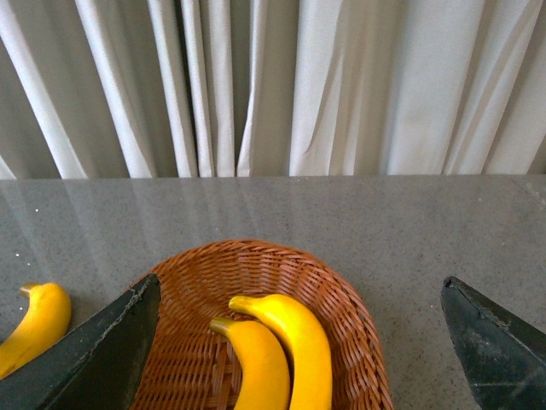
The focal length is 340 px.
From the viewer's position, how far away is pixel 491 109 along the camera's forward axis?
0.551m

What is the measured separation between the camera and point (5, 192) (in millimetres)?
619

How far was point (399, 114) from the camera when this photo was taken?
1.884ft

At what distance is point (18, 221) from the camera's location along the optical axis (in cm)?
54.3

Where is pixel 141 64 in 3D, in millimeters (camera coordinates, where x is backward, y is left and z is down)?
(-558, 219, -239)

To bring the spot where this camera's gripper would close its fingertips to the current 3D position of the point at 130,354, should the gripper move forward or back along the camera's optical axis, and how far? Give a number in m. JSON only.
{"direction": "back", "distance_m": 0.019}

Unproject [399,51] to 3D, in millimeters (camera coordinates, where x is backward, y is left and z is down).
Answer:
(-525, -197, -245)

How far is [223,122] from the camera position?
578 mm

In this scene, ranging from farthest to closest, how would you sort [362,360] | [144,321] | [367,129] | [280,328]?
[367,129] → [280,328] → [362,360] → [144,321]

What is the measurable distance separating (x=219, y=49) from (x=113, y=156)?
1.030 ft

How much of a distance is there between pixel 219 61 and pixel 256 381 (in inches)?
17.60

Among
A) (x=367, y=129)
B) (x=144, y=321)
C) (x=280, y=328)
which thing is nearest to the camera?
(x=144, y=321)

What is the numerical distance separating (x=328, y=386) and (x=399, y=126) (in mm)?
470

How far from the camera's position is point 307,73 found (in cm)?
52.3

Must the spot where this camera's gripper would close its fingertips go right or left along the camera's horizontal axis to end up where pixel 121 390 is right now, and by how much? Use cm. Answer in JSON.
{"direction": "left", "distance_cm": 4.3}

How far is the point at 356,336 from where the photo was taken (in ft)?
0.928

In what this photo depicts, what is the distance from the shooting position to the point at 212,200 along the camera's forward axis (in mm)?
585

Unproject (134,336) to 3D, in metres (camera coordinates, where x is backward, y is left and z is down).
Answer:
(-0.082, 0.034, 0.031)

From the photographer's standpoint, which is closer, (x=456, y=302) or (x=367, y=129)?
(x=456, y=302)

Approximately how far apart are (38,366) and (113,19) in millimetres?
577

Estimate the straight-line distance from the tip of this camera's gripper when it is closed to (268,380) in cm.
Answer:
19.0

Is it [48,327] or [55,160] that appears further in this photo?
[55,160]

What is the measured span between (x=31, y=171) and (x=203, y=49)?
17.36 inches

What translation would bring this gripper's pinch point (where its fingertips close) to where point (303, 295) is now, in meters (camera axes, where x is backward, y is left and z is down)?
(-0.254, -0.023, 0.067)

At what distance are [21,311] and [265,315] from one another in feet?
0.964

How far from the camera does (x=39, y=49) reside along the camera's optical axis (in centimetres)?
52.3

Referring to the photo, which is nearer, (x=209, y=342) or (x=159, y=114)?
(x=209, y=342)
